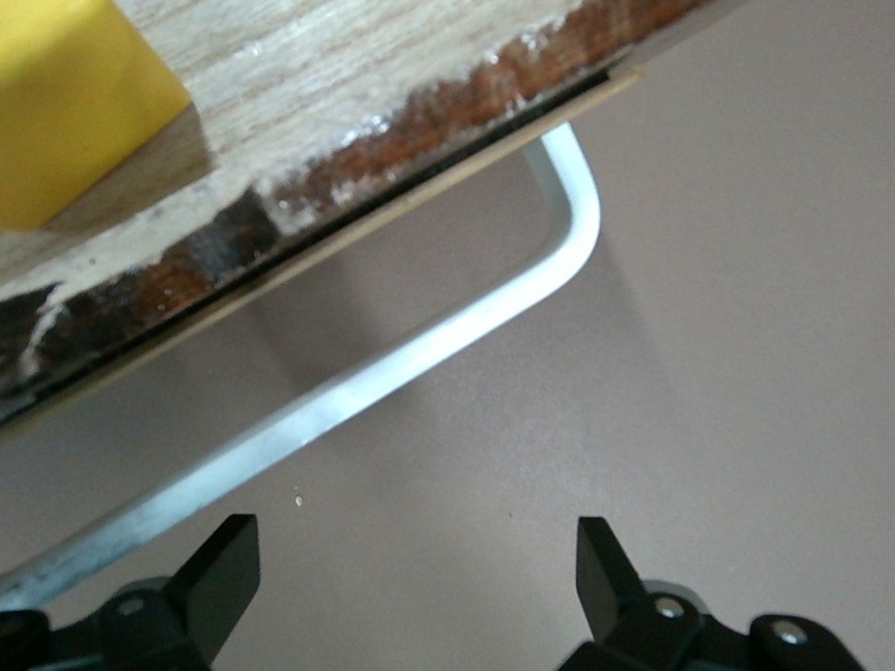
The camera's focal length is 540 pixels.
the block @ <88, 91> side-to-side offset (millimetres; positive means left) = 63
